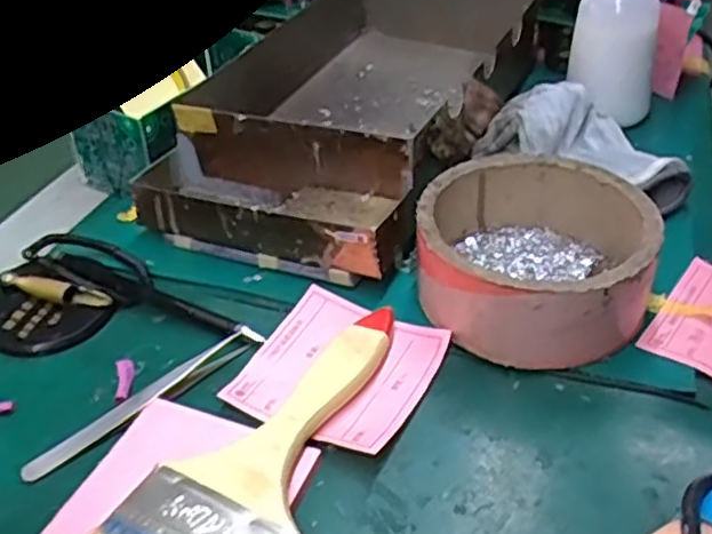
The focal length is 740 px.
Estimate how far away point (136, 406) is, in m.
0.344
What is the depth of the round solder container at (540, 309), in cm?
39.2
